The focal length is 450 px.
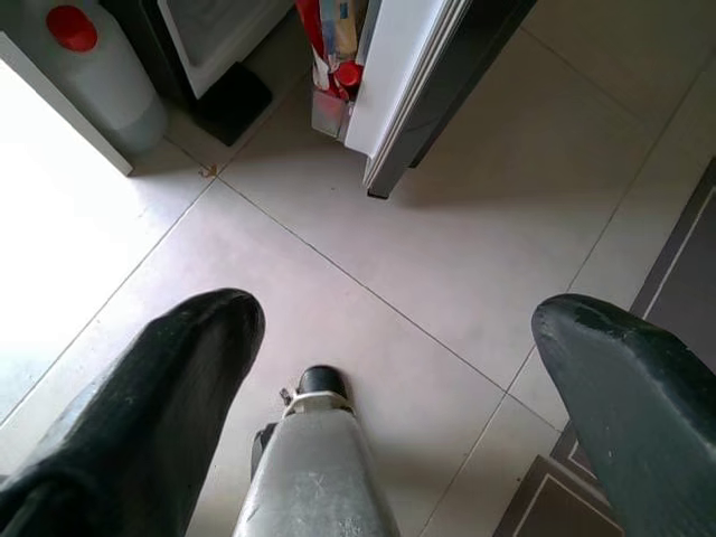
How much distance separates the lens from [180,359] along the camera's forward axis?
2.63 inches

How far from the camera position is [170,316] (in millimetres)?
77

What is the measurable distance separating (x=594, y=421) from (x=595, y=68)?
0.976 meters

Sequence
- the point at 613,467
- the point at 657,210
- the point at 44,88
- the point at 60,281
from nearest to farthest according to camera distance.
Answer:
the point at 613,467 → the point at 44,88 → the point at 60,281 → the point at 657,210

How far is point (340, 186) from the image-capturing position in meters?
0.716

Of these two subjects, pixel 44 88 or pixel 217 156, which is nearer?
pixel 44 88

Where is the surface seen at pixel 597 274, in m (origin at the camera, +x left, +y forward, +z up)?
(-0.420, 0.782, -0.017)

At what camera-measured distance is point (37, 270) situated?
2.121ft

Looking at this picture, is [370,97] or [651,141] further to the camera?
[651,141]

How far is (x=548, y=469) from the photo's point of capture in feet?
2.379

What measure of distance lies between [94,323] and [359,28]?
538 mm

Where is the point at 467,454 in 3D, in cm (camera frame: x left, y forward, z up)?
(-16.8, 68.6, -29.1)

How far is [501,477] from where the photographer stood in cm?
69.2

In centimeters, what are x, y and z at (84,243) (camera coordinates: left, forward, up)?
(40.2, 65.9, 3.1)

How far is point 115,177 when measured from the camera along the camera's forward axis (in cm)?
67.7

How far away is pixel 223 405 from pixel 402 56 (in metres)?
0.412

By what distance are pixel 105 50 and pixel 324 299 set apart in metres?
0.419

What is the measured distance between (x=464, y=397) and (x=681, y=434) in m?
0.674

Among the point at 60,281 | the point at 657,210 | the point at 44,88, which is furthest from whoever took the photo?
the point at 657,210

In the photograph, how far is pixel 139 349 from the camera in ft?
0.220

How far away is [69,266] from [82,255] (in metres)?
0.023

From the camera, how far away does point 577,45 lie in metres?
0.866

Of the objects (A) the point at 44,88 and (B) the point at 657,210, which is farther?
(B) the point at 657,210
